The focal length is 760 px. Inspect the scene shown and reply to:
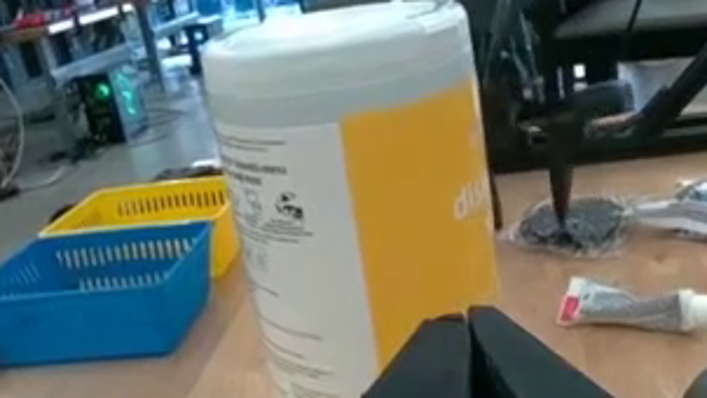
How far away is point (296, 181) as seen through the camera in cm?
27.4

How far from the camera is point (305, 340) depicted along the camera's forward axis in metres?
0.302

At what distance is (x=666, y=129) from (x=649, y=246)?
0.233 metres

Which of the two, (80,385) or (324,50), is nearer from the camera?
(324,50)

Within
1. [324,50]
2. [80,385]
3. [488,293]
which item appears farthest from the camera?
[80,385]

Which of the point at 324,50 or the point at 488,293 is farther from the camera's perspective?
the point at 488,293

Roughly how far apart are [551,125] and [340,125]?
0.974ft

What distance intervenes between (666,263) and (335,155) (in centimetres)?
33.6

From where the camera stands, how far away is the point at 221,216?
0.610 metres

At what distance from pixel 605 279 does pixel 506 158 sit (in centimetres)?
25.2

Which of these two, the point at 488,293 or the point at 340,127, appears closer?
the point at 340,127

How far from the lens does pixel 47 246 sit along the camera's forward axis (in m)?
0.614

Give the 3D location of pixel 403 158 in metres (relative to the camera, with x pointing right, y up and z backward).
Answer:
(0.018, 0.015, -0.272)

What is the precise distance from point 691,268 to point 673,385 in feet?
0.456

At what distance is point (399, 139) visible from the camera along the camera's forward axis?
270mm

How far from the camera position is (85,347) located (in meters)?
0.524

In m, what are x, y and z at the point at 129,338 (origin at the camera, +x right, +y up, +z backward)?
(-0.149, -0.094, -0.515)

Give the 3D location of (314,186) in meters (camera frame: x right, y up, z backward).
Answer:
(-0.013, 0.005, -0.273)

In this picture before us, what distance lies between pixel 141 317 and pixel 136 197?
8.47 inches

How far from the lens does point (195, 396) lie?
463 mm

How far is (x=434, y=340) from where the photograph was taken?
9.3 cm

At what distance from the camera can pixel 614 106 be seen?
0.494m

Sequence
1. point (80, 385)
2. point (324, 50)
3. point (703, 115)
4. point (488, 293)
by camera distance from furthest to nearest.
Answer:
point (703, 115) > point (80, 385) > point (488, 293) > point (324, 50)
